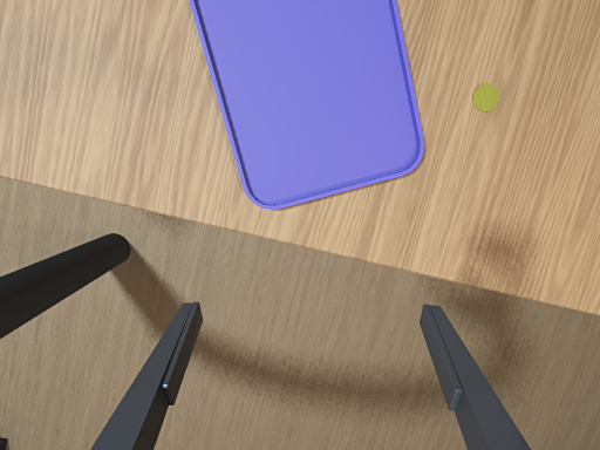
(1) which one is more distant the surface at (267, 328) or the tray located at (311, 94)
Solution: the surface at (267, 328)
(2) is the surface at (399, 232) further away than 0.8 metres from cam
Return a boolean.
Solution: false
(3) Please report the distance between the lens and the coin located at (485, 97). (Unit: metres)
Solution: 0.347 metres
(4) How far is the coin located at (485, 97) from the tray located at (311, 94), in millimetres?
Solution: 170 millimetres
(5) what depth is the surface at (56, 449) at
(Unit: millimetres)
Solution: 1096 millimetres
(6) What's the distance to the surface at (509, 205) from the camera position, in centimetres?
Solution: 36.8 centimetres
